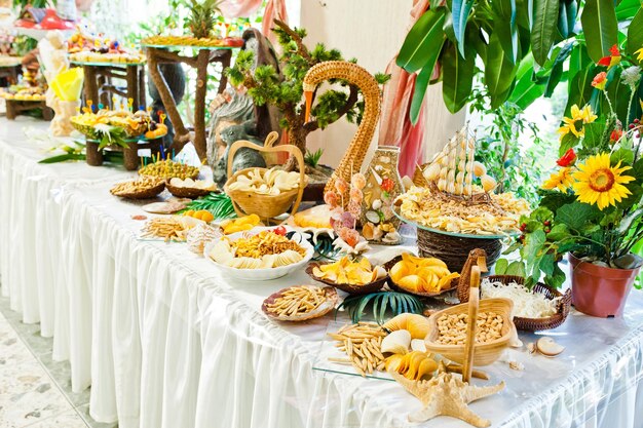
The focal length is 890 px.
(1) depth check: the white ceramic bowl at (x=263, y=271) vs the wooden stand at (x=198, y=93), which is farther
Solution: Farther: the wooden stand
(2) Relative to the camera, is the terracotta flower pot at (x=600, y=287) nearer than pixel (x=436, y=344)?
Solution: no
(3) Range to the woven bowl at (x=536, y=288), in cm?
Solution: 231.4 cm, roughly.
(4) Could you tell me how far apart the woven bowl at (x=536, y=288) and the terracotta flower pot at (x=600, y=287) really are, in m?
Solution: I get 0.160 m.
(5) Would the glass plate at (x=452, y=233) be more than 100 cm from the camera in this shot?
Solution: yes
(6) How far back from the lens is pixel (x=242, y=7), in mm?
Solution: About 4235 mm from the camera.
